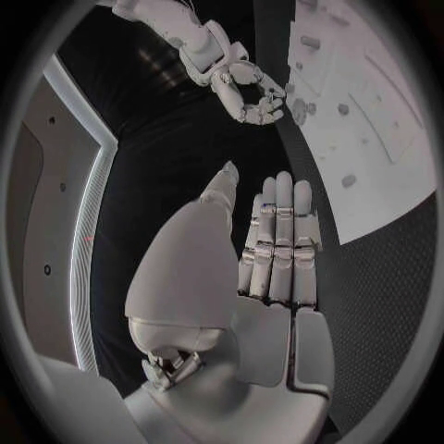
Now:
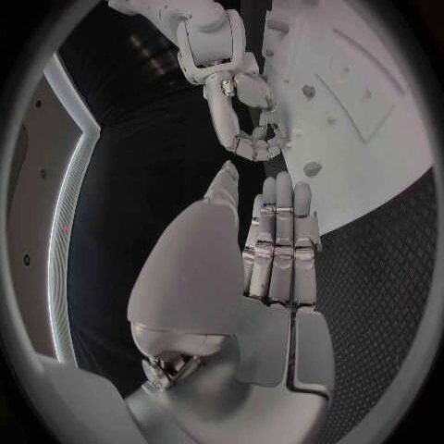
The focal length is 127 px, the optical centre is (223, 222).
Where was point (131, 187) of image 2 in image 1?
[153, 197]
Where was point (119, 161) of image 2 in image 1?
[139, 172]
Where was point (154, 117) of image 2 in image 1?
[171, 127]
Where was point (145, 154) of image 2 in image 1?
[165, 165]
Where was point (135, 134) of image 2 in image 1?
[153, 145]
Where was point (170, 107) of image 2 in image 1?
[186, 117]
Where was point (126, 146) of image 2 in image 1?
[144, 157]
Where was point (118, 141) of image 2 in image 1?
[136, 153]
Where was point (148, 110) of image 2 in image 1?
[164, 121]
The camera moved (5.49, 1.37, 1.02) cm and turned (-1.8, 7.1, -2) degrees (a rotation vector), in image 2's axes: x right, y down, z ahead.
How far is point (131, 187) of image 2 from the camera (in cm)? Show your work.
In image 1: (153, 197)
Lens distortion: too large to triangulate
Estimated depth ≈ 80.4 cm
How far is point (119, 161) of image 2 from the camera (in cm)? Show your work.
In image 1: (139, 172)
Lens distortion: too large to triangulate
Estimated depth ≈ 91.2 cm
